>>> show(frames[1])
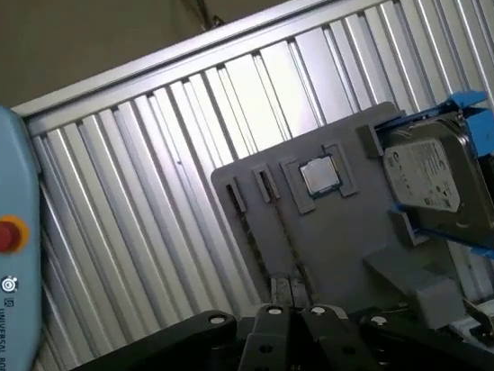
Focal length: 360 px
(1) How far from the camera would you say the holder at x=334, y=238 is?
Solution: ~370 millimeters
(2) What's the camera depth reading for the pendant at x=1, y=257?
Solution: ~352 millimeters
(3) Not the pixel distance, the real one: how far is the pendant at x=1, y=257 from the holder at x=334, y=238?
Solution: ~331 millimeters
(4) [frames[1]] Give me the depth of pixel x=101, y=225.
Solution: ~383 millimeters
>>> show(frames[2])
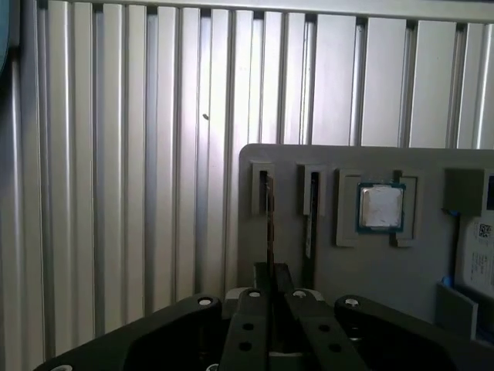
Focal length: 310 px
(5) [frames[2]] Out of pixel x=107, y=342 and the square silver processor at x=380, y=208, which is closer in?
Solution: pixel x=107, y=342
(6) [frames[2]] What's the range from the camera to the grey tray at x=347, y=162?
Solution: ~229 millimeters
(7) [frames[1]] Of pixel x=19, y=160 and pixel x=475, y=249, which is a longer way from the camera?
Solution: pixel x=19, y=160
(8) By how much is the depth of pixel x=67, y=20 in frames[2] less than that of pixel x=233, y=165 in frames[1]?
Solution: 146 millimeters
